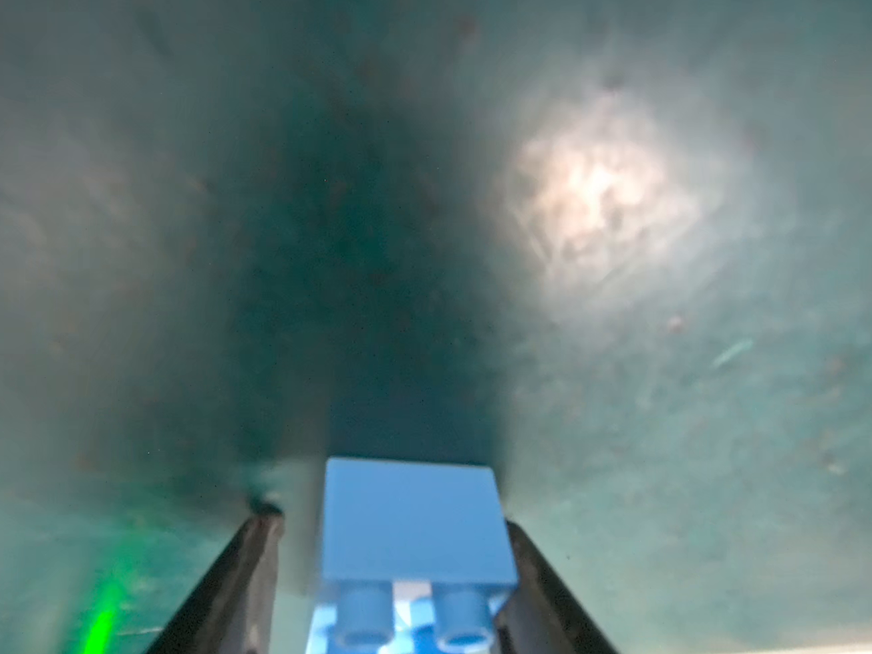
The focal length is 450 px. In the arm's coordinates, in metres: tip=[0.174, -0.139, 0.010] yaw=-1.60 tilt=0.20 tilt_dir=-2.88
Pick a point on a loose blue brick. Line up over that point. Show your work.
Loose blue brick: pixel (413, 521)
Where the gripper would land: (383, 529)
Error right in the picture ≈ 0.004 m
Error up in the picture ≈ 0.024 m
Picture right, in the arm's axes = (cos(yaw), sin(yaw)) = (cos(-1.60), sin(-1.60)) = (-0.029, -1.000)
Picture up, in the arm's axes = (-sin(yaw), cos(yaw)) = (1.000, -0.029)
Move = error right · picture right + error up · picture up = 0.004 · (-0.029, -1.000) + 0.024 · (1.000, -0.029) = (0.024, -0.005) m
Goal = tip + move = (0.174, -0.139) + (0.024, -0.005) = (0.198, -0.144) m
Length of the move = √(0.024² + (-0.005)²) = 0.025 m
Lined up already (within 0.02 m)? 0.025 ≥ 0.02, so no
